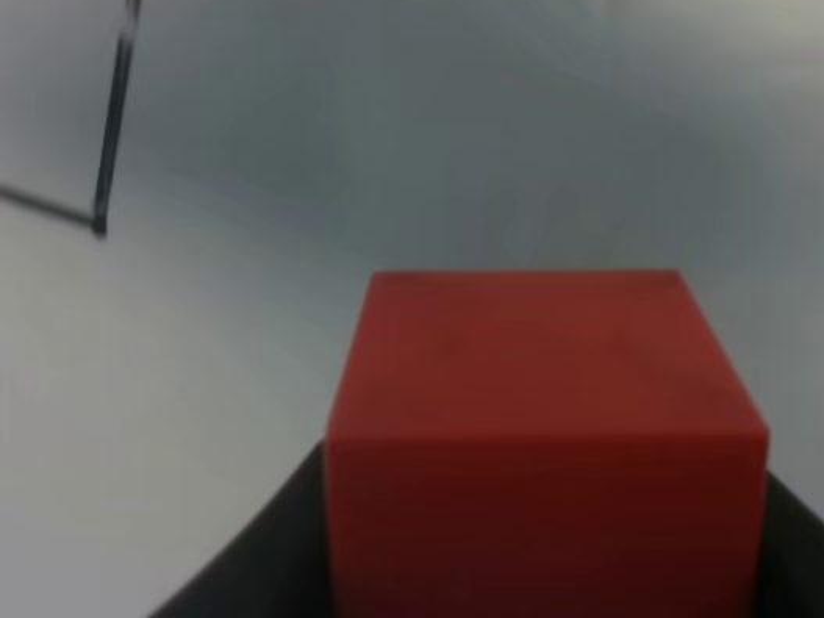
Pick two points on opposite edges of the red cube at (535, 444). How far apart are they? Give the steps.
True size ≈ 4.3 cm
Endpoints: (326, 444), (768, 444)
Apparent size = 768 − 326 = 442 px
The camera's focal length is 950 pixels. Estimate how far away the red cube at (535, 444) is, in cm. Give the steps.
Depth = focal length × true size / apparent size = 950 × 4.3 / 442 = 9.2 cm
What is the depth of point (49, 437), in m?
0.211
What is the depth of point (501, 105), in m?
0.171
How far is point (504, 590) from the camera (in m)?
0.089
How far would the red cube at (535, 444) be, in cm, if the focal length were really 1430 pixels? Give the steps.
Depth = focal length × true size / apparent size = 1430 × 4.3 / 442 = 13.9 cm
